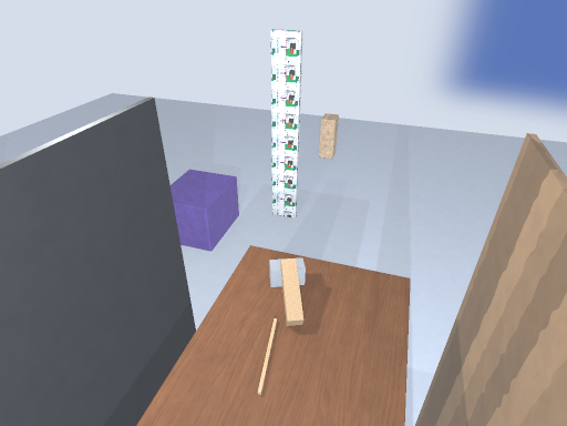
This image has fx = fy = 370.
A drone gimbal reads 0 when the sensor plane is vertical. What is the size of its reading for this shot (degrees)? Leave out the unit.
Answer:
33
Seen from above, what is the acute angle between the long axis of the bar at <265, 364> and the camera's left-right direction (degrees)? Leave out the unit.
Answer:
81
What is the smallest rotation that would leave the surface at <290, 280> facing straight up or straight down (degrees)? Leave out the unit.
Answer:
23
